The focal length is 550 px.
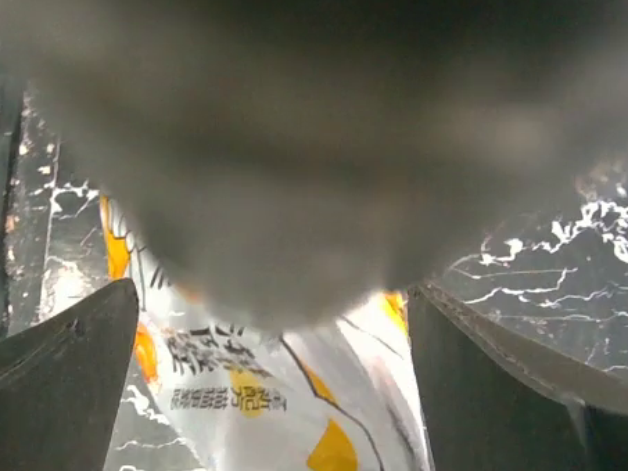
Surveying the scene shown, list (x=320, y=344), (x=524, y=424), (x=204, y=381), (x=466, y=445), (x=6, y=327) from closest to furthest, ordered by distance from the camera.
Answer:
1. (x=524, y=424)
2. (x=466, y=445)
3. (x=320, y=344)
4. (x=204, y=381)
5. (x=6, y=327)

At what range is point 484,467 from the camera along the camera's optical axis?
0.317ft

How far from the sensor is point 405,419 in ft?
0.508

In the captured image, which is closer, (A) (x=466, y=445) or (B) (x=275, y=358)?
(A) (x=466, y=445)

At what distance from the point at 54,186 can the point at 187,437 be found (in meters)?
0.260

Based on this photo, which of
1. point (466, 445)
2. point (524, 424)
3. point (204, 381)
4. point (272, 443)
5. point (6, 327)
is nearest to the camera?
point (524, 424)

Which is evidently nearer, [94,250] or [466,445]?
[466,445]

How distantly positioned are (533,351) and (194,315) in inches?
5.92

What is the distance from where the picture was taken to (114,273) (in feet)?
1.034

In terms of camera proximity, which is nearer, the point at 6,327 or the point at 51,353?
the point at 51,353

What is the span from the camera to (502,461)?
0.089 meters

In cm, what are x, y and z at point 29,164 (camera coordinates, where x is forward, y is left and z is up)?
(41.5, 22.6, 5.7)

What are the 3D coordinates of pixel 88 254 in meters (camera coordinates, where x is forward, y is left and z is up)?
(0.407, 0.174, -0.014)

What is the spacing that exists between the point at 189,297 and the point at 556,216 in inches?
15.29

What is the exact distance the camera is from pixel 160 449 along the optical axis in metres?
0.398

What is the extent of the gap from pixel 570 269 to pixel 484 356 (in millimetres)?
445

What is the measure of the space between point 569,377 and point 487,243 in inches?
16.21

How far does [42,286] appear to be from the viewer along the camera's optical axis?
0.399 meters

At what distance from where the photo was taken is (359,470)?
16.3 cm

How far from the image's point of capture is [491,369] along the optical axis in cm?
9.2

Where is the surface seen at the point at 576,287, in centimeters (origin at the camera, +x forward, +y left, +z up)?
(49.3, -22.9, -4.5)

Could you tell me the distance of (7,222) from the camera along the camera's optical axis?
40.4 cm

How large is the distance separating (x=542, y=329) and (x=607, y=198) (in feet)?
0.460
